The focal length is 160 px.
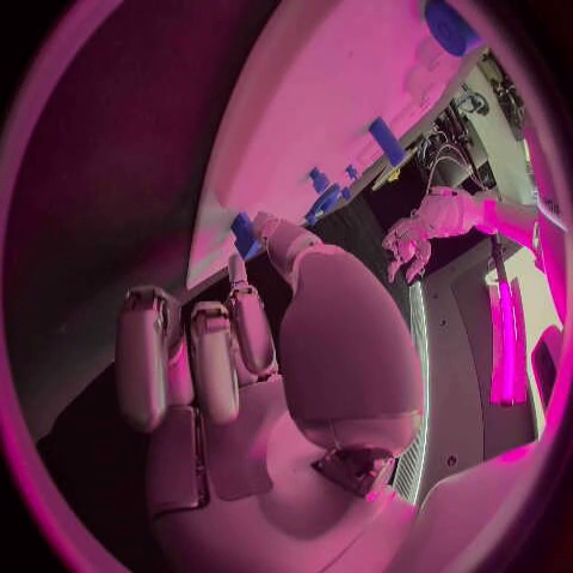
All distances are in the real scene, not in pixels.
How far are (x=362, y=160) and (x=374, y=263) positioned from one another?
1545 millimetres

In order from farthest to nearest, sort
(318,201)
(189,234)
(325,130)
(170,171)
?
(318,201) → (189,234) → (325,130) → (170,171)

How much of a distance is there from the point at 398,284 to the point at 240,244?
236.5 centimetres

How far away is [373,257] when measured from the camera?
154.0 centimetres

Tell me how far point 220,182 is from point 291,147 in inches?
1.53

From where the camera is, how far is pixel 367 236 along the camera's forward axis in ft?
5.32

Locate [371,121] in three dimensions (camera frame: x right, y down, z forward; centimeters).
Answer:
(7.4, -10.8, 9.3)

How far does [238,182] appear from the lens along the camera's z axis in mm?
66

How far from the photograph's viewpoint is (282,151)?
6.9 centimetres

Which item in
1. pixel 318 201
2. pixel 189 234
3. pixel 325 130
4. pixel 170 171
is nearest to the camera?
pixel 170 171

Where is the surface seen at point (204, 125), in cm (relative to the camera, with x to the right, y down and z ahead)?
(-3.2, -5.4, 5.0)

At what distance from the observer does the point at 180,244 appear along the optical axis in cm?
9.9

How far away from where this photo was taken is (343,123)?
0.08m

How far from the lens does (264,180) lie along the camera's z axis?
81 mm

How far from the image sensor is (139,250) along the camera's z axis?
0.231 ft

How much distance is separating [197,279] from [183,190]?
10.5 centimetres

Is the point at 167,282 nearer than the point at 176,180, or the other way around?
the point at 176,180

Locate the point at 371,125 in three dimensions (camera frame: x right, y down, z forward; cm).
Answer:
(7.7, -10.9, 9.8)

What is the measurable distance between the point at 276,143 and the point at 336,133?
0.05 meters

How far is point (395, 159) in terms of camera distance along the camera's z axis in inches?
3.90

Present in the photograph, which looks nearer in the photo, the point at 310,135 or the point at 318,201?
the point at 310,135

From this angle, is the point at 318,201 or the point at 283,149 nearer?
the point at 283,149

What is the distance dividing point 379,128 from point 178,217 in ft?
0.53
